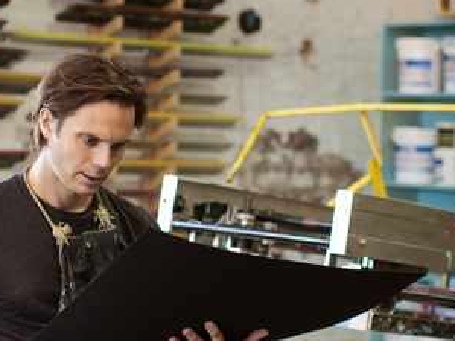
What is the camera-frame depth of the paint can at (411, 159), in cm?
509.4
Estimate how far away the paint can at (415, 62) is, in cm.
509.8
